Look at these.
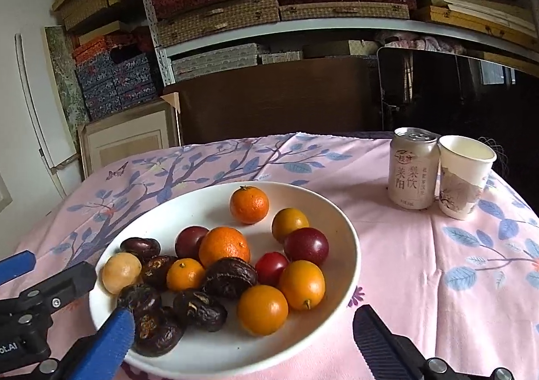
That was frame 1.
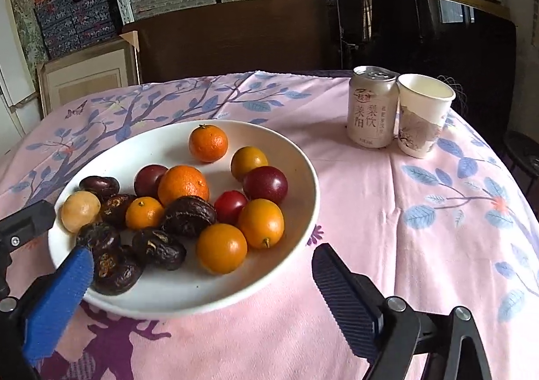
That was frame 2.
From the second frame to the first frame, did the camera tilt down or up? up
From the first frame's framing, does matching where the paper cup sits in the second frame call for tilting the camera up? no
